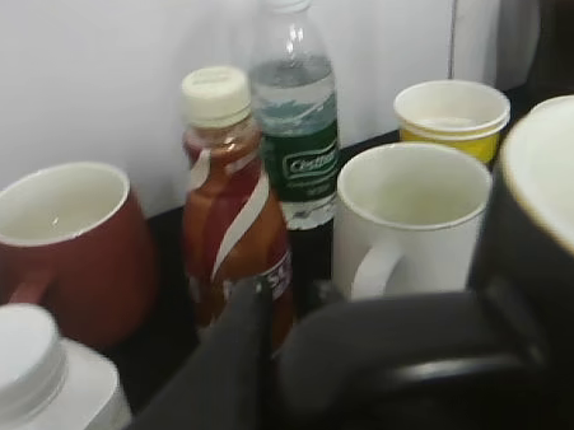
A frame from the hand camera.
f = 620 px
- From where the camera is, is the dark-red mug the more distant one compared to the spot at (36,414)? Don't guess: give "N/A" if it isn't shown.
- yes
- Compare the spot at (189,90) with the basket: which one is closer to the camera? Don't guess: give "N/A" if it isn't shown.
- N/A
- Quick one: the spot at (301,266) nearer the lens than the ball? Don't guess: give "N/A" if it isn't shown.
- N/A
